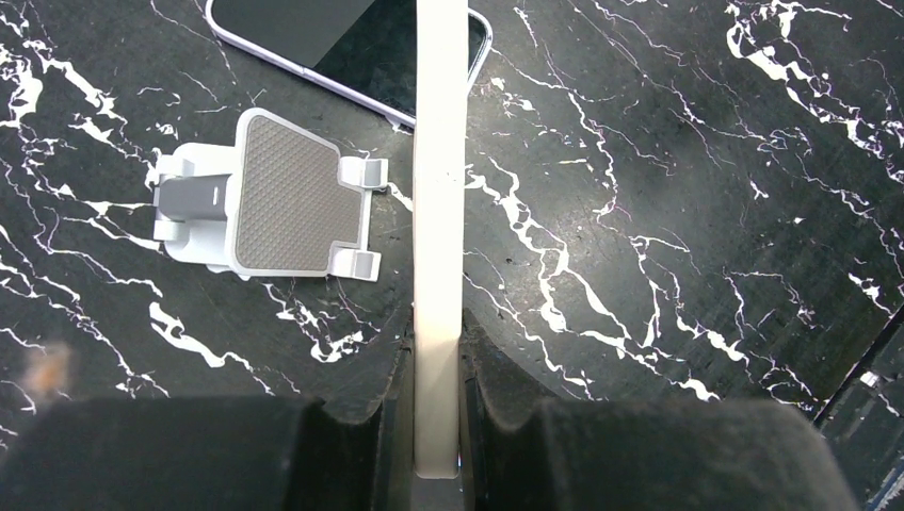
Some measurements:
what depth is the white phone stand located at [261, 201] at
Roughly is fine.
18 cm
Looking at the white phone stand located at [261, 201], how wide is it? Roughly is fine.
6 cm
